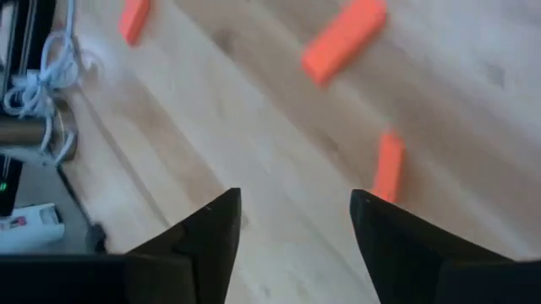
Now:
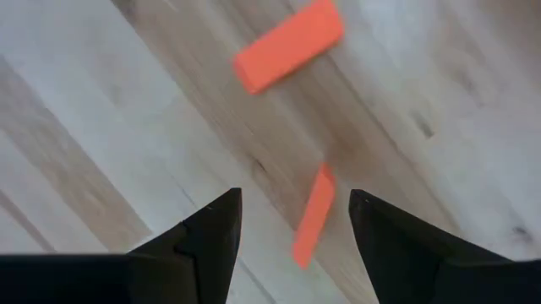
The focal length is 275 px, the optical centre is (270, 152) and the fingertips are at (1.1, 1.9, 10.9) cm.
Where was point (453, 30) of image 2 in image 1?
out of view
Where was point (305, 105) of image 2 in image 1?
[368, 84]
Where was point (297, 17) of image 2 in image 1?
[344, 10]
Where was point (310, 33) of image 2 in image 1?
[358, 19]
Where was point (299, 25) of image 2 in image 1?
[347, 16]
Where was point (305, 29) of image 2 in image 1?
[353, 17]
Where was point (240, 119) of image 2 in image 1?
[311, 108]
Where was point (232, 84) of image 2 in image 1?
[302, 81]
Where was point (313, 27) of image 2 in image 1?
[359, 14]
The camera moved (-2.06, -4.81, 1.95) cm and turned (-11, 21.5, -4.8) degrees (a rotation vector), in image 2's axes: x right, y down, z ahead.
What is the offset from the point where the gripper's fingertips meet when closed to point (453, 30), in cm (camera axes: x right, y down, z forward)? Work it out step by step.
Match in image 1: out of view, so can't triangulate
Depth by eye ≈ 12.6 cm
Right of the camera ≈ 8.5 cm
Down from the camera ≈ -5.7 cm
From the fingertips = (right, down, depth) - fingertips = (8.5, -5.7, 12.6) - (1.1, 1.9, 10.9) = (7.4, -7.6, 1.7) cm
If I closed now, would that point be between the fingertips? no
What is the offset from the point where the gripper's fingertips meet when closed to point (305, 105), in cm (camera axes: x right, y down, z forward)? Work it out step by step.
Match in image 1: (368, 84)
Lens distortion: small
With the camera's turn undone = (368, 84) rotated by (11, -21.5, 4.8) degrees = (271, 35)
Shift in y = 35 - 105 = -70 px
Pixels from centre = 35 - 152 = -117 px
Depth = (focal length * move down - pixels from centre * move ahead) / shift = (275 * (-4.81) - (-117) * 1.95) / (-70) = (-1322.75 - (-228.15)) / (-70) = -1094.6 / (-70) = 15.6 cm
Right of the camera = (x - centre x) * depth / focal length = (305 - 270) * 15.6 / 275 = 2.0 cm
Down from the camera = (y - centre y) * depth / focal length = (105 - 152) * 15.6 / 275 = -2.7 cm
From the fingertips = (right, down, depth) - fingertips = (2.0, -2.7, 15.6) - (1.1, 1.9, 10.9) = (0.9, -4.6, 4.7) cm
If I closed now, would that point be between the fingertips? no
